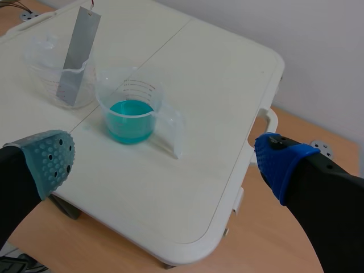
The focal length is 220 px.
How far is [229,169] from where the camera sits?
1.178 ft

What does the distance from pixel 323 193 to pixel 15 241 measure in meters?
0.576

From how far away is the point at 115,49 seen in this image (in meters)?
0.489

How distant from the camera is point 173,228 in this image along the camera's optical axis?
29.3 centimetres

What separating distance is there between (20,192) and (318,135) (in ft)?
2.791

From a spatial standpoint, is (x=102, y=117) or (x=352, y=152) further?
(x=352, y=152)

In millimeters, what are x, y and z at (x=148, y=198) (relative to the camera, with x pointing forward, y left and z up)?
(311, 51, -88)

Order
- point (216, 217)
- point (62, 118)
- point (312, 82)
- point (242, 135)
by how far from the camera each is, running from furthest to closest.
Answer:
point (312, 82), point (242, 135), point (62, 118), point (216, 217)

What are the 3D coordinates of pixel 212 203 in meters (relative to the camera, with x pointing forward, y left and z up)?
(0.321, -0.039, -0.099)

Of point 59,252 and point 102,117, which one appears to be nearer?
point 102,117

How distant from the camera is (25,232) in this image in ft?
1.505

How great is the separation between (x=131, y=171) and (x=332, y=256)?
290 mm

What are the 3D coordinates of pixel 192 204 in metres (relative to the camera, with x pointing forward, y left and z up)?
(0.316, -0.009, -0.098)

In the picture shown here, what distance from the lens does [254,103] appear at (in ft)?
1.503

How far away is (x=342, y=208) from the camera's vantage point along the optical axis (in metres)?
0.066

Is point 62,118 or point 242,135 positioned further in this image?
point 242,135

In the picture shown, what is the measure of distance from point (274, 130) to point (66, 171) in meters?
0.417

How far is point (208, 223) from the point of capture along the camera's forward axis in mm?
303

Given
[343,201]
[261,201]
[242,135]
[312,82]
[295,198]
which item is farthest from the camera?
[312,82]

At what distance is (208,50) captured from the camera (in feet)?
1.759

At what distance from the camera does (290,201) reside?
0.091m

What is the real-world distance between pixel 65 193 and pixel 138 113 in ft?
0.514

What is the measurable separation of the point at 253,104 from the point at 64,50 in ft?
1.184
